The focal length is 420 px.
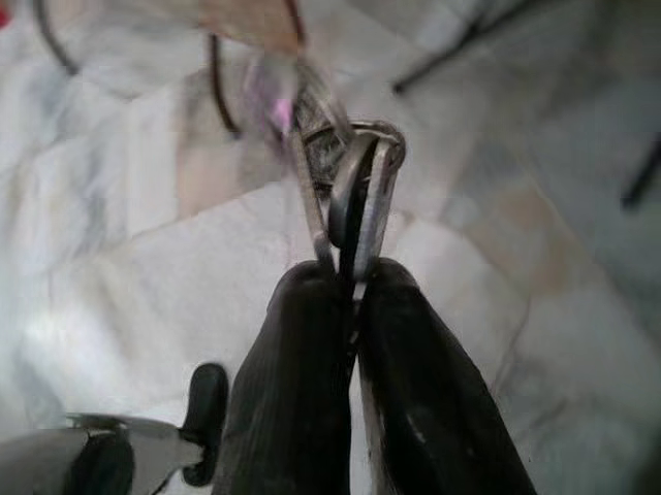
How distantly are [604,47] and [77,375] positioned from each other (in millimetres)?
1250

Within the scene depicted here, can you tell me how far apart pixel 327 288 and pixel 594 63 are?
1.041 m

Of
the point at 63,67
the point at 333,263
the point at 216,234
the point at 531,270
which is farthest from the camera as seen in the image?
the point at 63,67

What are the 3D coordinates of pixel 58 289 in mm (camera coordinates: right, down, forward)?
(-553, 94, 841)

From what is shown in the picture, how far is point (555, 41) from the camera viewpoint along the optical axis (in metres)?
0.872

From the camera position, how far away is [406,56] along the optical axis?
84.0 cm

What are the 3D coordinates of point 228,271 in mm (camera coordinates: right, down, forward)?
(-186, 52, 761)

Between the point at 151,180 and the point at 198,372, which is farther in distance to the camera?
the point at 151,180

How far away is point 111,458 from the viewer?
382mm

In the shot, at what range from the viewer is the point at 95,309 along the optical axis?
0.807 meters

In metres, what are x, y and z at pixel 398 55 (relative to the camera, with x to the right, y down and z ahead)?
(0.137, -0.382, 0.841)

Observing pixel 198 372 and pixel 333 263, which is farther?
pixel 198 372

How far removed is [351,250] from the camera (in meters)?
0.082

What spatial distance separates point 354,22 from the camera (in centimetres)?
86.5

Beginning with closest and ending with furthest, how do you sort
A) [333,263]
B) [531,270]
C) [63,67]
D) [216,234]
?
[333,263] < [531,270] < [216,234] < [63,67]

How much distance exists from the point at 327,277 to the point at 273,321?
1.3 centimetres

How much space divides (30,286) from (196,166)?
43.2 cm

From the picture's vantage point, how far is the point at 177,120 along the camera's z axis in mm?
865

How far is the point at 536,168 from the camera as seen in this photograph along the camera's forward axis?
0.759 metres

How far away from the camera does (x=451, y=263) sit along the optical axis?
0.682 metres

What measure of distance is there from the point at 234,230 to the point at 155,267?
0.573 ft

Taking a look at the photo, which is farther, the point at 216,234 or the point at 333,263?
the point at 216,234

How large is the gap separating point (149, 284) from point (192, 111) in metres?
0.362
